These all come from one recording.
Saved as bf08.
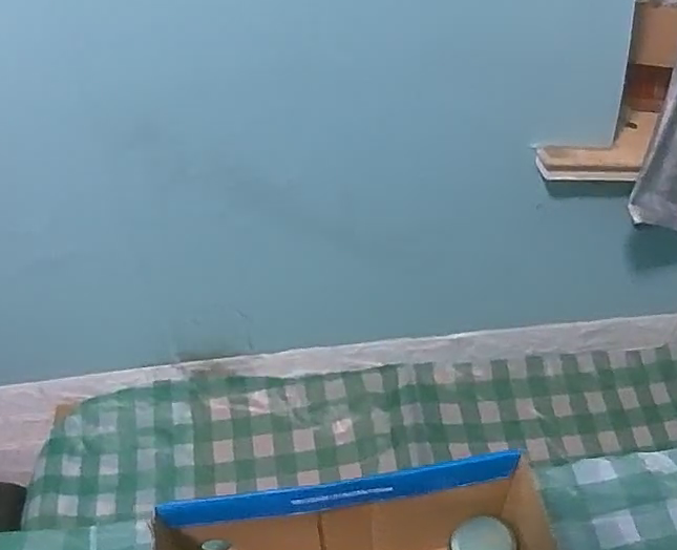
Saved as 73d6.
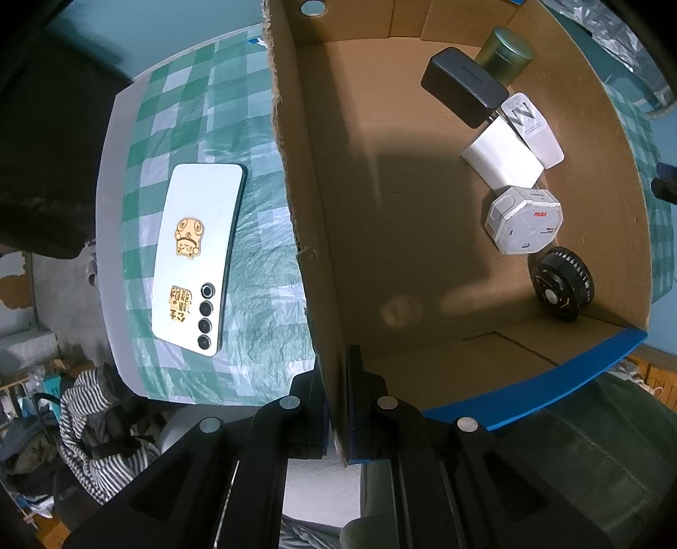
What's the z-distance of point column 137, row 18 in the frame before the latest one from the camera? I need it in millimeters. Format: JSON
{"answer_mm": 633}

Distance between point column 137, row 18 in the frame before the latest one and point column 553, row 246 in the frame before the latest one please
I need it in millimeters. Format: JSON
{"answer_mm": 619}

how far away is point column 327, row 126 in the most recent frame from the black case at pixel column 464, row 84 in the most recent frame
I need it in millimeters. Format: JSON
{"answer_mm": 118}

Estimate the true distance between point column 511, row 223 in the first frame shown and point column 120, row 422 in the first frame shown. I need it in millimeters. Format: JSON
{"answer_mm": 656}

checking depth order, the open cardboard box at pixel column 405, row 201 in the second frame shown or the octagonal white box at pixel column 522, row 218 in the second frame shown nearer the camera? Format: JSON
{"answer": "octagonal white box"}

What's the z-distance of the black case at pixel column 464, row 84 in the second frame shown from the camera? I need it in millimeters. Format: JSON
{"answer_mm": 137}

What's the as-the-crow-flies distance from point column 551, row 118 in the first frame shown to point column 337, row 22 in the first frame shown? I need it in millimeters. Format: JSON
{"answer_mm": 287}

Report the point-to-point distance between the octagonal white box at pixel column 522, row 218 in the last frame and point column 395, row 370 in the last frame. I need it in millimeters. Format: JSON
{"answer_mm": 138}

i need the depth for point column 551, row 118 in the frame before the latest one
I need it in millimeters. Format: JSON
{"answer_mm": 761}

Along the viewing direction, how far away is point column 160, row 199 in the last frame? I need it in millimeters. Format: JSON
{"answer_mm": 193}

